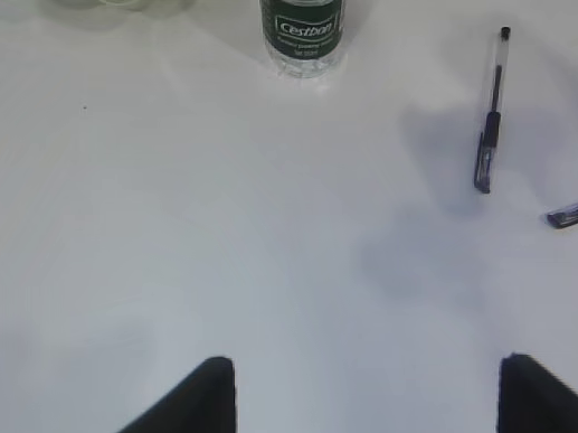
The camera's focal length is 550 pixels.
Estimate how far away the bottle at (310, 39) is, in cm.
39.6
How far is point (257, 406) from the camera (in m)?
0.347
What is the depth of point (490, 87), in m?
0.439
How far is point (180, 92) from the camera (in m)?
0.413
